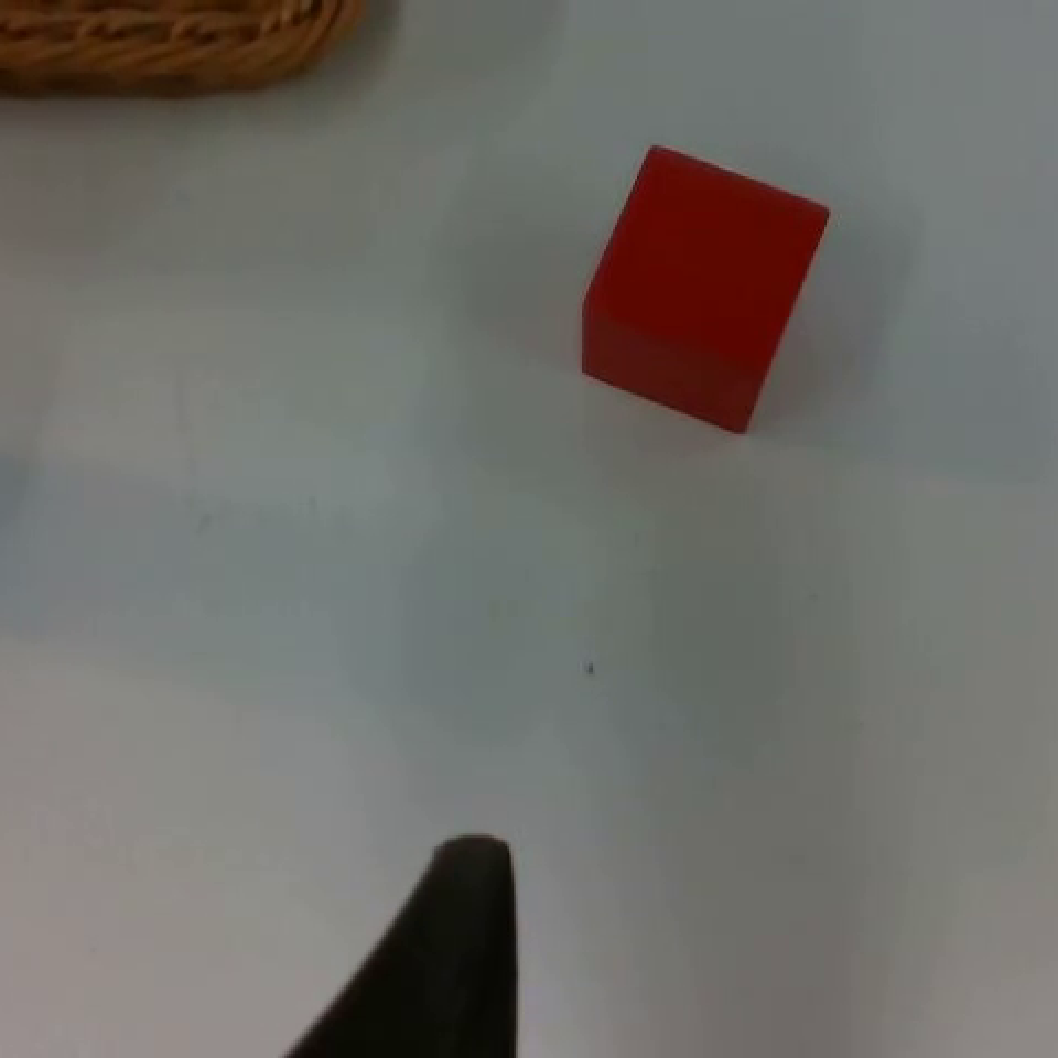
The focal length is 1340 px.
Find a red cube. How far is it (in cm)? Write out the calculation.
Position in the image: (704, 287)
Edges: (651, 399), (739, 175)
Apparent size = sqrt((739 - 651)**2 + (399 - 175)**2) = 241 px
Real size ~ 6.3 cm
Depth = focal length * real size / apparent size = 1340 * 6.3 / 241 = 35.0 cm
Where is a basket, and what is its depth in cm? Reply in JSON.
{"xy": [115, 40], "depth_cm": 33.6}
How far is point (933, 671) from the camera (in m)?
0.36
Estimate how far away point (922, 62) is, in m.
0.40
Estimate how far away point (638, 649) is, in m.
0.36
